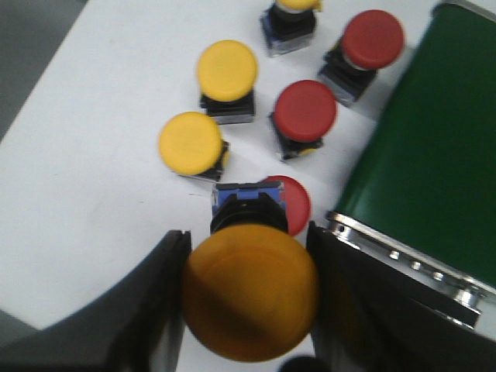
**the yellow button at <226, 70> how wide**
3.6 centimetres

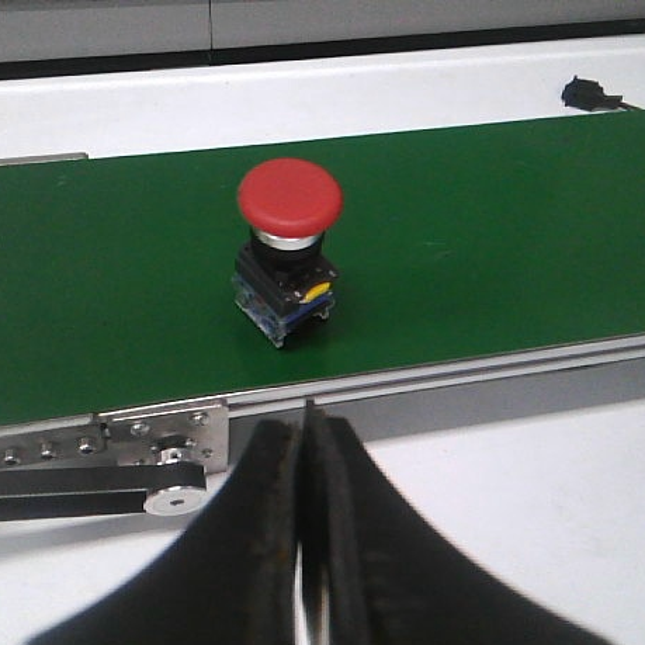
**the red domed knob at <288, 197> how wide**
3.7 centimetres

